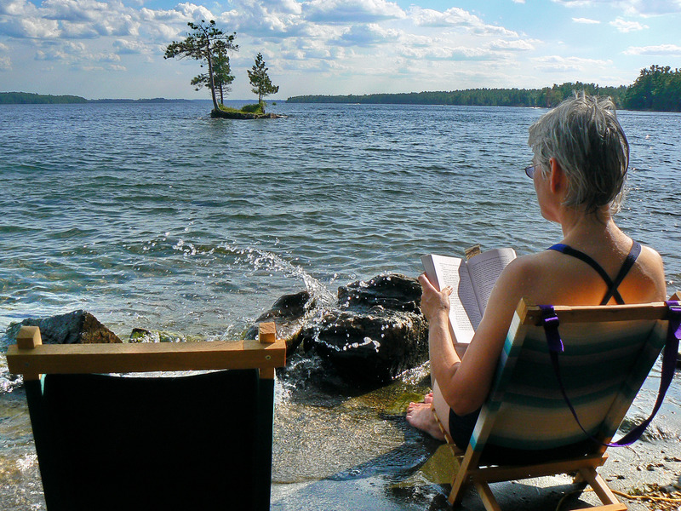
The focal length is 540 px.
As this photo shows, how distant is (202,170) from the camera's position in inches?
797

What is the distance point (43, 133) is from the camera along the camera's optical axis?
4103 cm

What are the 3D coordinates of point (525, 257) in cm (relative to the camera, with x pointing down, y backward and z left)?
(1, -200, -69)

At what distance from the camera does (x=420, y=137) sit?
39.8 m

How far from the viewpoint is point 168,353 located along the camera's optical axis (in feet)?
4.84

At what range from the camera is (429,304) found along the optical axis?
255cm

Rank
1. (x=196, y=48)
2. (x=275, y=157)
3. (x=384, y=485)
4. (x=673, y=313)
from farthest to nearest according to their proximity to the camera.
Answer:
1. (x=196, y=48)
2. (x=275, y=157)
3. (x=384, y=485)
4. (x=673, y=313)

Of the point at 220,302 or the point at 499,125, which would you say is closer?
the point at 220,302

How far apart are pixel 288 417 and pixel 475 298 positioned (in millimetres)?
1684

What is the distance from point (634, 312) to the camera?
6.14 feet

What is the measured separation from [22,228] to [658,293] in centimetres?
1120

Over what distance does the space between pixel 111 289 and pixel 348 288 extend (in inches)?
140

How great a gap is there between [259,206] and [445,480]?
10907mm

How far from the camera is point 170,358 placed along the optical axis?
1.48 metres

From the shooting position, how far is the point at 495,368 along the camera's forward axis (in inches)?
81.5

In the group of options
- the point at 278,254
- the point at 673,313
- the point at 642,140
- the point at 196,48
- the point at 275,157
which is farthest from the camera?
the point at 196,48

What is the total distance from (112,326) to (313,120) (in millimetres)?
66979

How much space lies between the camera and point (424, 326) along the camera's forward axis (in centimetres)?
478

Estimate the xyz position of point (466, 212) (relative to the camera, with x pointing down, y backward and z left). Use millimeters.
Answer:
(-1014, -12688, -2961)

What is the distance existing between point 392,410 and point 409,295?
1590 millimetres

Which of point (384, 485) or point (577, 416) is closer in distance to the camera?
point (577, 416)

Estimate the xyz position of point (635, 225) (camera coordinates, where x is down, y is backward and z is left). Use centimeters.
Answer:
(-64, -1140, -625)

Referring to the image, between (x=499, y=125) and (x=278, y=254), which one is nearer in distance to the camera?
(x=278, y=254)
